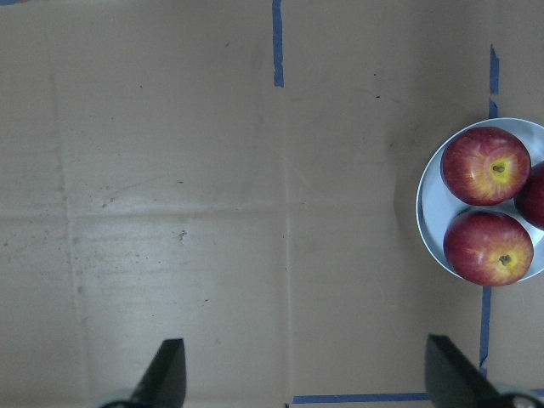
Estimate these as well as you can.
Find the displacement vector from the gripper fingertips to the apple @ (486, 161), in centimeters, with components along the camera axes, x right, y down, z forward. [18.9, -9.9, 21.1]
